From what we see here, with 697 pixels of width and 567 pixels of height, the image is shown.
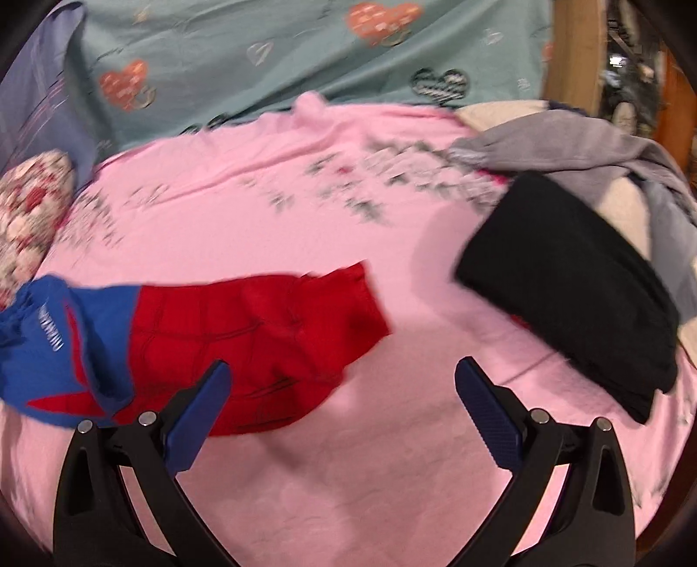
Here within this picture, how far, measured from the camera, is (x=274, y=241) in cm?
27.5

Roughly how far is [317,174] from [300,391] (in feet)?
0.945

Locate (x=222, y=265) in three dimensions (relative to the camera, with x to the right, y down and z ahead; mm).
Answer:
(-126, -19, 257)

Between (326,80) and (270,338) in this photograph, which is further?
(326,80)

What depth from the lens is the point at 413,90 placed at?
48.6cm

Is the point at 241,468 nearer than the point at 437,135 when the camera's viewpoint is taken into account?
Yes

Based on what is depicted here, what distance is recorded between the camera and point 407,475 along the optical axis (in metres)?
0.135

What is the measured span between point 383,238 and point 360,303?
0.393 ft

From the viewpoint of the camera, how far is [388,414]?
0.540ft

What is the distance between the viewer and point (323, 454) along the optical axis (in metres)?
0.147

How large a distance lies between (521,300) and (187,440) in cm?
22.8

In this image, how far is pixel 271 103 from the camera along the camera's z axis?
0.453 metres

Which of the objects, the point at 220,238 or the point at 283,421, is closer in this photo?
the point at 283,421

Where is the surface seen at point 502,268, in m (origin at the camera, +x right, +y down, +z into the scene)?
(0.130, -0.014, 0.195)

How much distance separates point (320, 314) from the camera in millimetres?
175

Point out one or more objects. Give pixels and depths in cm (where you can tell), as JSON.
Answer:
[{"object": "folded black garment", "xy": [571, 297], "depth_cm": 16.1}, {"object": "legs", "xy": [270, 340], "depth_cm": 17.9}, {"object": "pink bed sheet", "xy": [349, 471], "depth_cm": 13.9}, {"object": "grey garment", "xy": [588, 153]}, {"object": "teal heart-print cloth", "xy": [305, 57], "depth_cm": 38.8}]

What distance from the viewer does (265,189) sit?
33.2 centimetres

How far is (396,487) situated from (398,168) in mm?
372
